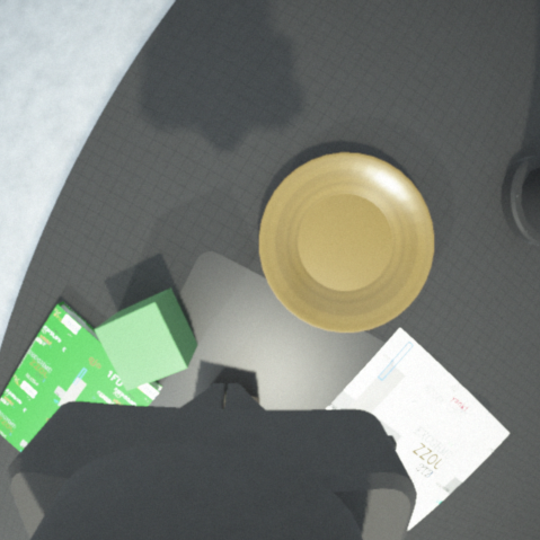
**Would the hand remain short of the surface at [468, 453] following a 0.08 m forward move along its axis?**
yep

**Figure out the three-component gripper-frame offset to the plate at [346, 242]. [metres] Roughly is fine.**
0.09 m right, 0.04 m up, 0.19 m forward

**Which direction and how far sideways to align the fingertips with the surface at [426, 363] in metres? Roughly is fine.**
0.18 m right

